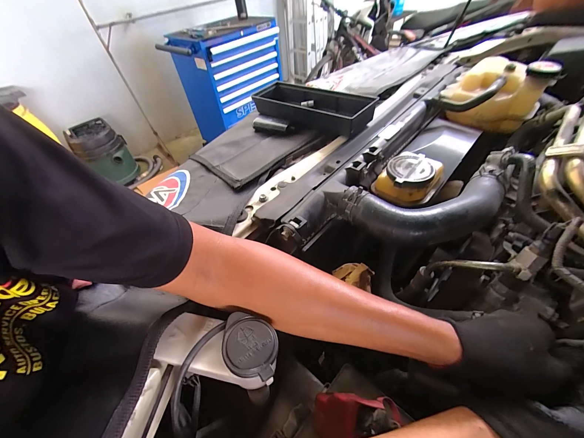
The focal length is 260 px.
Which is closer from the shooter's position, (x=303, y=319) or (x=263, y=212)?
(x=303, y=319)

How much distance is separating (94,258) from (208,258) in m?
0.089

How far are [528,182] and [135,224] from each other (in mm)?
453

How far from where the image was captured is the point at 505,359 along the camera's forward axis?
0.237 metres

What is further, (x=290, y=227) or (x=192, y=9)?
(x=192, y=9)

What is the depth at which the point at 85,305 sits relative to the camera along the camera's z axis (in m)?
0.271

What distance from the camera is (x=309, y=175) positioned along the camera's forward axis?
1.408ft

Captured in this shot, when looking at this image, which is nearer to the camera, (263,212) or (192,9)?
(263,212)

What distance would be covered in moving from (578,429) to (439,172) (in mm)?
307

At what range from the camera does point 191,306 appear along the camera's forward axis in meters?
0.283

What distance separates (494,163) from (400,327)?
1.039ft

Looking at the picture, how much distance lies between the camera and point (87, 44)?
56.03 inches

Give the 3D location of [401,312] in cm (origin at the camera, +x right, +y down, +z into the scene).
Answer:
(10.7, 9.1, 25.1)

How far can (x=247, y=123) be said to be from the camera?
58.4cm

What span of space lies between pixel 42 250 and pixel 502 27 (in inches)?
45.32

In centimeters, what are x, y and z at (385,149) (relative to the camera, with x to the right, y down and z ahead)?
(17.1, -12.7, 46.7)

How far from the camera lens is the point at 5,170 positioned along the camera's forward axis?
146 millimetres

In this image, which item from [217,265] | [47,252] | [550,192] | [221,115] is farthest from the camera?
[221,115]

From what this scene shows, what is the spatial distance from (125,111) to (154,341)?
2.009 meters

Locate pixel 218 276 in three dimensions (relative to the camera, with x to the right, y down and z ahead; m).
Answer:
(-0.073, 0.057, 0.254)

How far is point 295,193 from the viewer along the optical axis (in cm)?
39.9

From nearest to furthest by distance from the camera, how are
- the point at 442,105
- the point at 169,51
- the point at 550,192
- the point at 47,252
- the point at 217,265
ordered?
the point at 47,252 < the point at 217,265 < the point at 550,192 < the point at 442,105 < the point at 169,51

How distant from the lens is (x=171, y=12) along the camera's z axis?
1436 millimetres
